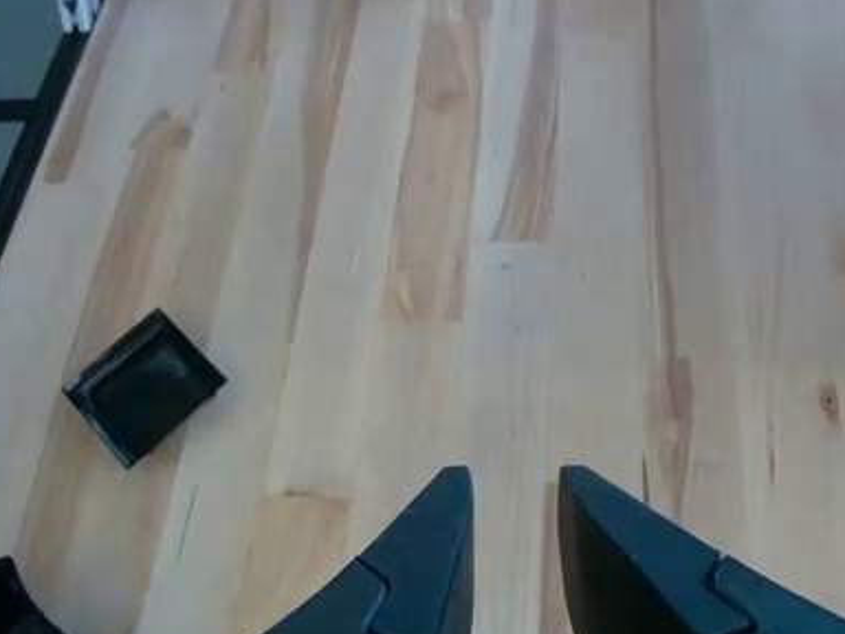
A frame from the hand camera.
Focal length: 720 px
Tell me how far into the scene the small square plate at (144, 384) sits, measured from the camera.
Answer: 0.356m, roughly.
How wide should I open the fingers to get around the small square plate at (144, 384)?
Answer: I'd say 0.060m.
